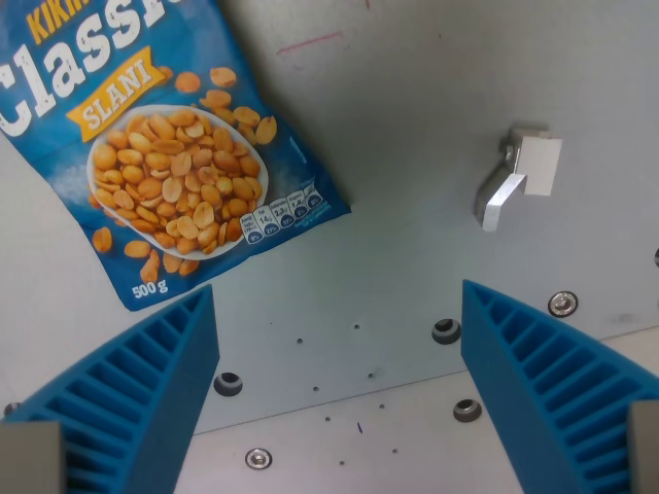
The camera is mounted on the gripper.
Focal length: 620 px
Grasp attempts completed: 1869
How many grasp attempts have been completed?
1869 grasp attempts.
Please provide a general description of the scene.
A blue packet with a picture of peanuts on it lies on a grey surface dotted with small holes and round fittings. A small object with a white block-like part and a shiny metallic part sits apart from it. Two blue ribbed gripper fingers extend into the view from the lower left and lower right.
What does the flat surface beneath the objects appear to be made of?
Apparently metal.
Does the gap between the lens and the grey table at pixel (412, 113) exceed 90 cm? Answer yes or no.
No
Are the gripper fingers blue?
Yes, the gripper fingers are blue.
